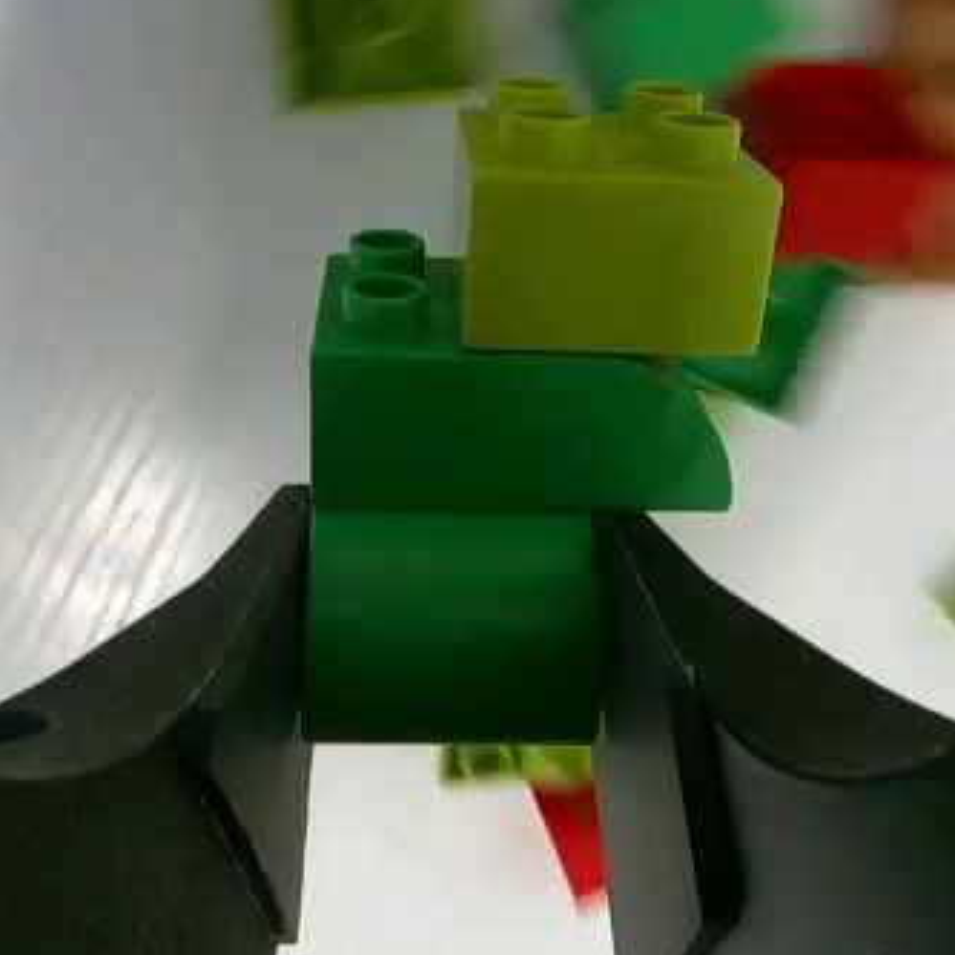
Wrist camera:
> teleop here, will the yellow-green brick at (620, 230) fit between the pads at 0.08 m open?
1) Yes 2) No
1
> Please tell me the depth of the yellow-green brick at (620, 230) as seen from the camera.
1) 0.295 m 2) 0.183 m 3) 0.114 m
3
